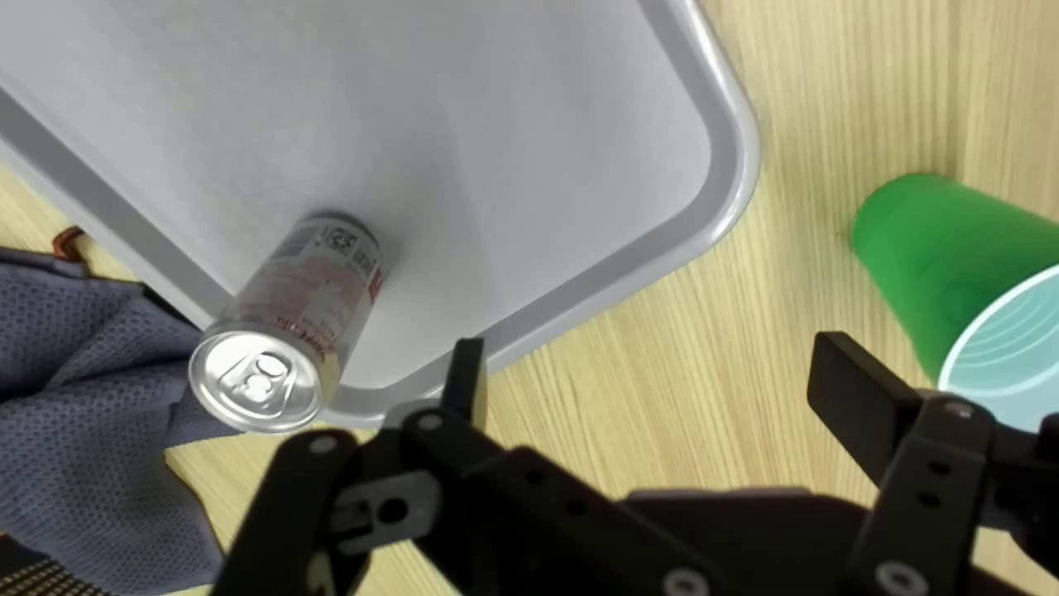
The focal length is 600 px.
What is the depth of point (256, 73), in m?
0.28
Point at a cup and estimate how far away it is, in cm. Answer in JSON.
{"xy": [936, 257], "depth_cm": 24.9}
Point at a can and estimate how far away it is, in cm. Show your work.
Position in the image: (313, 290)
Edge pixels: (222, 421), (376, 239)
Size in pixels = sqrt((376 - 222)**2 + (421 - 239)**2) = 238 px
True size ~ 11.4 cm
Depth = focal length * true size / size in pixels = 600 * 11.4 / 238 = 28.7 cm
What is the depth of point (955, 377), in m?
0.27
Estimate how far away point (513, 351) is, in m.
0.35
